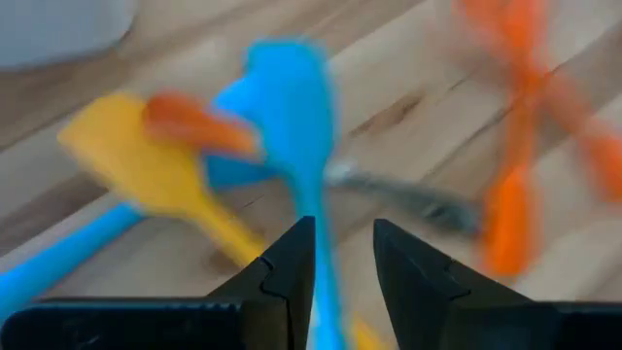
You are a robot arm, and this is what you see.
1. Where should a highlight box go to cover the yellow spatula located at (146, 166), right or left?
left
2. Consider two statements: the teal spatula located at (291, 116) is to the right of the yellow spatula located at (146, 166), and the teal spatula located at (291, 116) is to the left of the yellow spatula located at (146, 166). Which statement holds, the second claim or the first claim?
the first claim
